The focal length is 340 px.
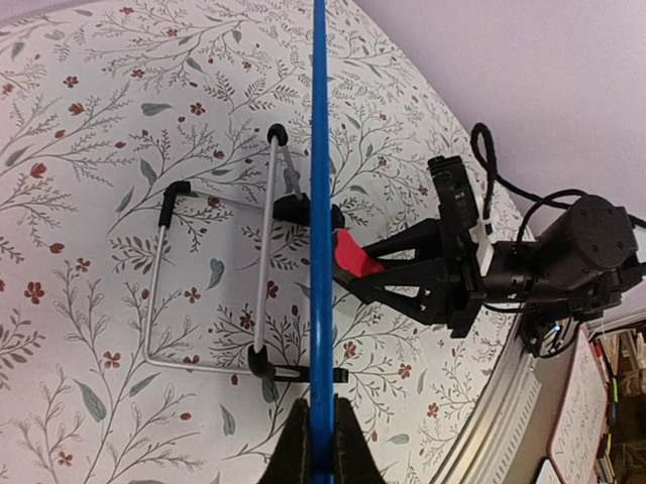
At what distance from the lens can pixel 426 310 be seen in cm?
27.1

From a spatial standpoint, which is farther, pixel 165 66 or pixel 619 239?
pixel 165 66

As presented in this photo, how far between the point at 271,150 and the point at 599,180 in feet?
2.12

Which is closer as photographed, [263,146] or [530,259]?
[530,259]

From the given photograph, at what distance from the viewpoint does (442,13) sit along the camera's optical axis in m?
0.57

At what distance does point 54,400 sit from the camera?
6.82 inches

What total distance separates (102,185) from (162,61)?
0.17 meters

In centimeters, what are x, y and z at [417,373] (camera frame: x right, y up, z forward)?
(10.5, -14.7, 34.2)

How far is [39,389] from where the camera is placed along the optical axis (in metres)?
0.17

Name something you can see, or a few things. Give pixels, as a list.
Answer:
- bent wire stand (266,242)

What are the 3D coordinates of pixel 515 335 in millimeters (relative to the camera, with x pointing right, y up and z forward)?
(305, -153, 464)

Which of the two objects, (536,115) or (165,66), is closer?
(165,66)

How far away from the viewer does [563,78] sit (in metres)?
0.48

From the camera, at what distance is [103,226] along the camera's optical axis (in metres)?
0.24

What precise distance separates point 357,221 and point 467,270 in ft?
0.51

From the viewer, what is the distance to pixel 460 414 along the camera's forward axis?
35.1 centimetres

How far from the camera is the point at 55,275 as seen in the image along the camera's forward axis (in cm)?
20.5

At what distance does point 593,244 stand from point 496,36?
1.787 feet
